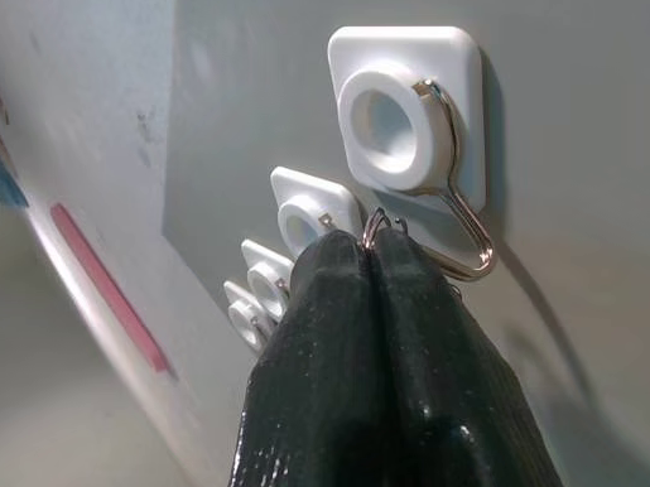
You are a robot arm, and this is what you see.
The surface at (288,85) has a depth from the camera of 154 millimetres.
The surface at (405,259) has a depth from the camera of 80 millimetres.
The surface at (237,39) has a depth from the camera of 165 millimetres.
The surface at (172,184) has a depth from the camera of 304 millimetres.
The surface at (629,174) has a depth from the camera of 86 millimetres.
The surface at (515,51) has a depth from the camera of 91 millimetres.
